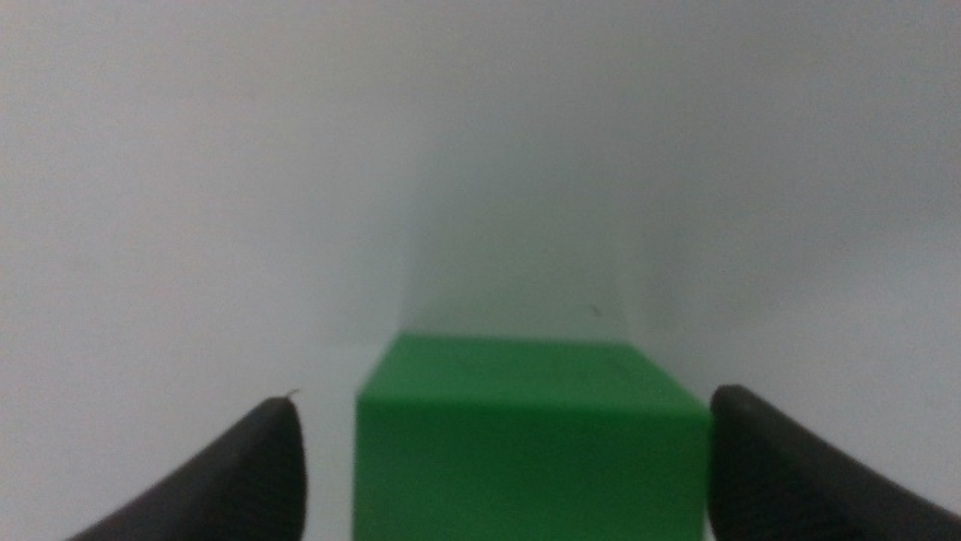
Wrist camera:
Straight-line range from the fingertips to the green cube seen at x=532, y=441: 0.016 m.
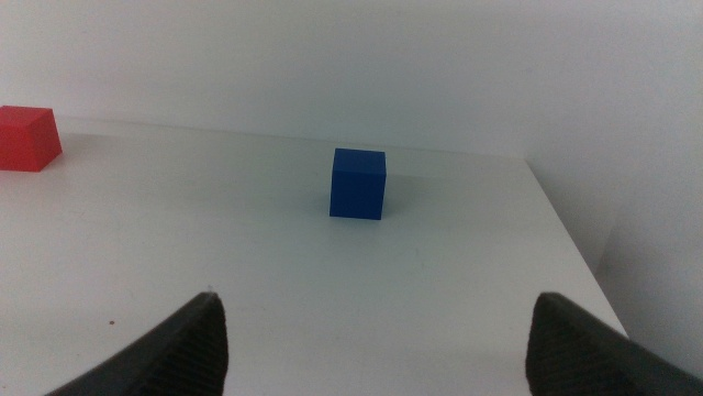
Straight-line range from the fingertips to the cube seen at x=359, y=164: 0.365 m.
